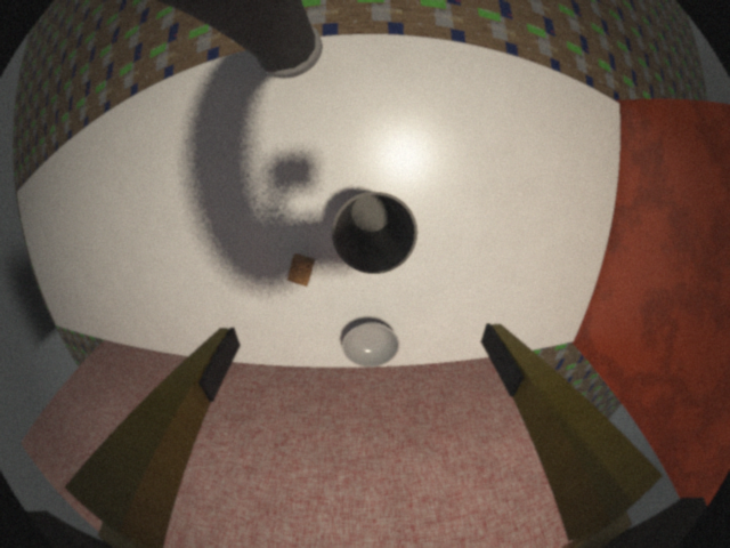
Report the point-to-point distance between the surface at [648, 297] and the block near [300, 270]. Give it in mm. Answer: 627 mm.
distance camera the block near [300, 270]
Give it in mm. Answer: 368 mm.
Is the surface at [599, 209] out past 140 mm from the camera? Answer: Yes.
